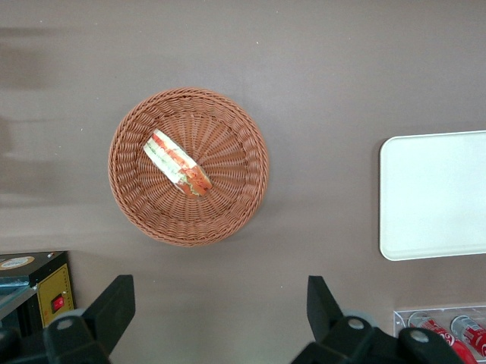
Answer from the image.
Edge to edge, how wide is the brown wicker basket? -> 11.4 inches
